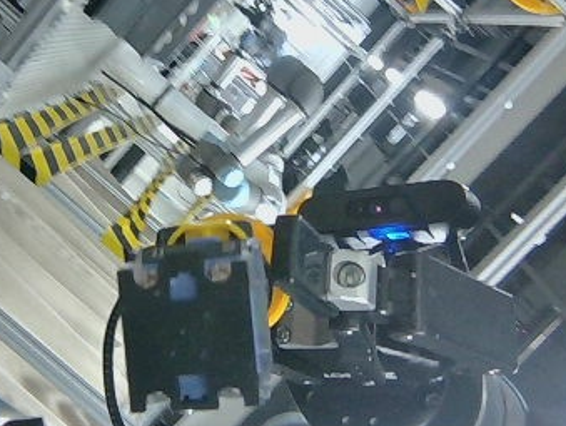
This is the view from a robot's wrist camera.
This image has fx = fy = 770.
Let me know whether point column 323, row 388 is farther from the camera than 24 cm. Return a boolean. True
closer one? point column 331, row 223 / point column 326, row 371 Point column 326, row 371.
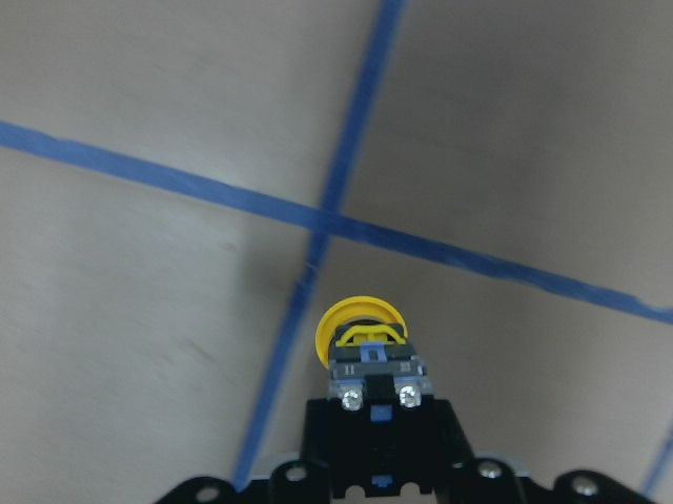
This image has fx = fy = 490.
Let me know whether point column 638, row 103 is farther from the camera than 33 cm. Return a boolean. False
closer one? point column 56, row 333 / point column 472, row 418 Point column 56, row 333.
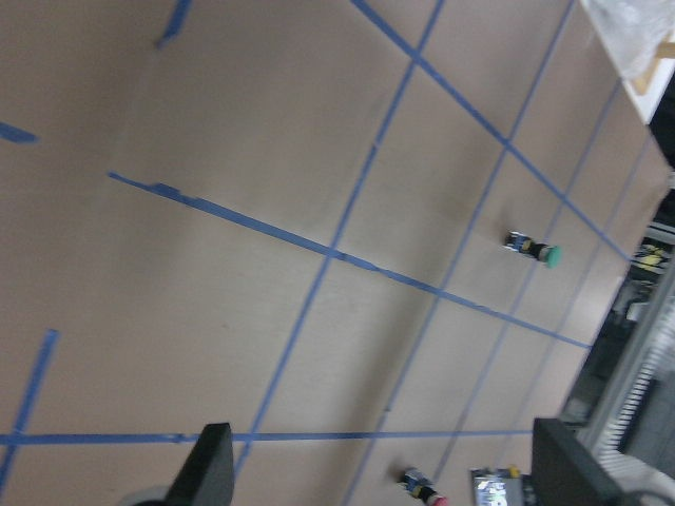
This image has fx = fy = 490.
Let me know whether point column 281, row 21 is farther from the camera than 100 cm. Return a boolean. False
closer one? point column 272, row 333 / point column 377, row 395 Point column 272, row 333.
